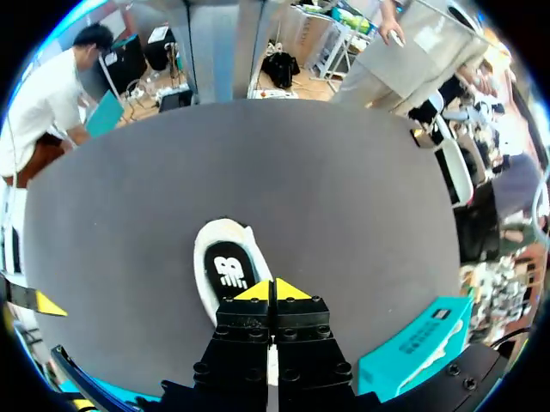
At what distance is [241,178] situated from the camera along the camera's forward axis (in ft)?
1.056

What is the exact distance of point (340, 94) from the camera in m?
0.773

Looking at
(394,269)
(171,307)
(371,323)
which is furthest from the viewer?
(394,269)

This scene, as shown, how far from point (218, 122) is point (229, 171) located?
124 millimetres

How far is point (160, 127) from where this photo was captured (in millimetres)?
316

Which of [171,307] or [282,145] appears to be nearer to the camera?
[171,307]

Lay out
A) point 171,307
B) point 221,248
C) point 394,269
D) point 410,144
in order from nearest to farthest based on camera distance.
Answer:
point 221,248 < point 171,307 < point 394,269 < point 410,144

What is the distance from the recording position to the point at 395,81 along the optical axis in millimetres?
496

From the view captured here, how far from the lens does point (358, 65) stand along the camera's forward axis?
0.572m

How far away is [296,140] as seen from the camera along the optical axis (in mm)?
365

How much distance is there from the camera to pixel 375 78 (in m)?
0.554

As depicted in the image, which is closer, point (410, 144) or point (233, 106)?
point (233, 106)

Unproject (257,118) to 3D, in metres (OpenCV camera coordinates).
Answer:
(-0.035, -0.203, 0.363)

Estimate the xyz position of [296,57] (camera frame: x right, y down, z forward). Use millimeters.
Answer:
(234, -1574, 1363)

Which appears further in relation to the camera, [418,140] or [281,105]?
[418,140]

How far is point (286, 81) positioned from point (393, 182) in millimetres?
1449

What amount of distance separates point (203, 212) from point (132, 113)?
5.323 feet

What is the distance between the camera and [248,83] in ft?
2.130

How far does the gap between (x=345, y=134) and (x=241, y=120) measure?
0.252 meters

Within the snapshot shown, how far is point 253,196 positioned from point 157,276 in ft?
0.738

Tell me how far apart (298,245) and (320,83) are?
6.220 ft

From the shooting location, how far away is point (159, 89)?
115.4cm

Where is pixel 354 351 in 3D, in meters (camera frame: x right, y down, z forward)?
(0.176, 0.307, 0.276)
